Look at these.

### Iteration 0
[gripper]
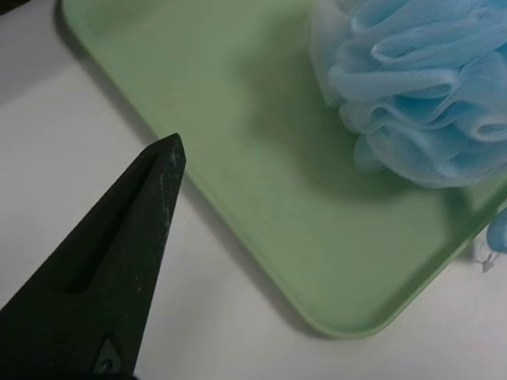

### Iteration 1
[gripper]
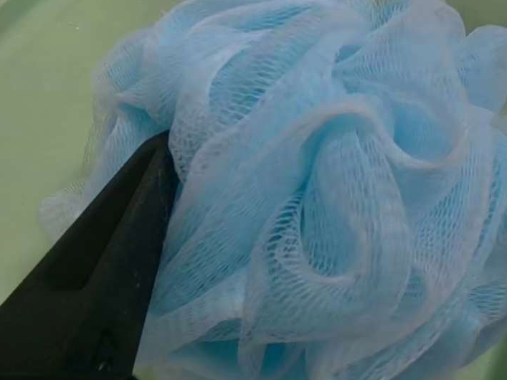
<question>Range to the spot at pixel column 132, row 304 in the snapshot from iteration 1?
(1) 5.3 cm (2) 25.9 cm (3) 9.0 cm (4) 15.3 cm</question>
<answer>(3)</answer>
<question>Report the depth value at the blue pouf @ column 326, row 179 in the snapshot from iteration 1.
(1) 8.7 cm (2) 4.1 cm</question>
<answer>(1)</answer>
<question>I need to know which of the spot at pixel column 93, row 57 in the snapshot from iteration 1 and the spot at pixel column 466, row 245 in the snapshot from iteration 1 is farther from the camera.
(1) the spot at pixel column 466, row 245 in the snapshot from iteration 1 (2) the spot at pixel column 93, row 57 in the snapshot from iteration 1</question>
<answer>(2)</answer>
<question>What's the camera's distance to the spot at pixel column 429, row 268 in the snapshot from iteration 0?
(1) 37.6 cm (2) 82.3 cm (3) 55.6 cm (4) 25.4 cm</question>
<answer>(4)</answer>
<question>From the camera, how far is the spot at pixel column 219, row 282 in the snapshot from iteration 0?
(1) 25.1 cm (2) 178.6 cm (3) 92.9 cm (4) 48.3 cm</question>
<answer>(1)</answer>
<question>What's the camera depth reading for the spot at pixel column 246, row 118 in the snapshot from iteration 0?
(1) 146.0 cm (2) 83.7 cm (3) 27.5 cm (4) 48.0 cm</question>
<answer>(3)</answer>
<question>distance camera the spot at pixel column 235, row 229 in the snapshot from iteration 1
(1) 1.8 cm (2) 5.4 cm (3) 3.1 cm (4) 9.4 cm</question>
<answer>(4)</answer>
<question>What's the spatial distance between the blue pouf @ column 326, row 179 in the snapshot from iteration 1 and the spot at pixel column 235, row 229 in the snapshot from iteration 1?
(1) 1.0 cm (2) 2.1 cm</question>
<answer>(2)</answer>
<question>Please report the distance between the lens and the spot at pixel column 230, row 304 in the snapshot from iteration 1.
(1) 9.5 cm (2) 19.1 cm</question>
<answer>(1)</answer>
